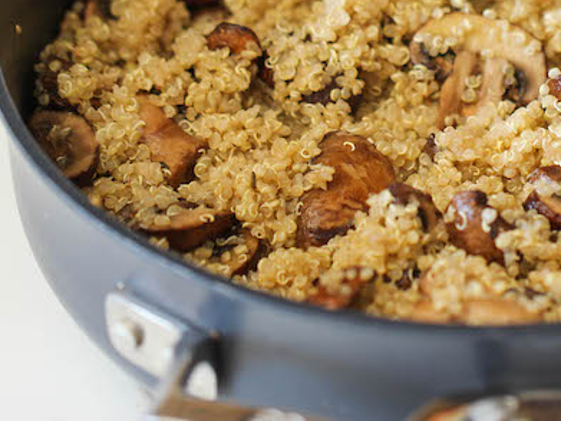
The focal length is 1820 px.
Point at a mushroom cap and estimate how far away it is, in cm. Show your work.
Position in the image: (485, 45)
Edge pixels: (422, 26), (545, 68)
Size in pixels = √((545 − 422)² + (68 − 26)²) = 130 px
Actual size ≈ 3.4 cm
Depth = focal length × actual size / size in pixels = 1820 × 3.4 / 130 = 47.6 cm
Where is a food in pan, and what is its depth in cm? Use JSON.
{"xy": [518, 71], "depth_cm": 46.9}
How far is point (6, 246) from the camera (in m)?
0.477
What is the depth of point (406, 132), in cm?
46.3
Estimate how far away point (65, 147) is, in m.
0.443
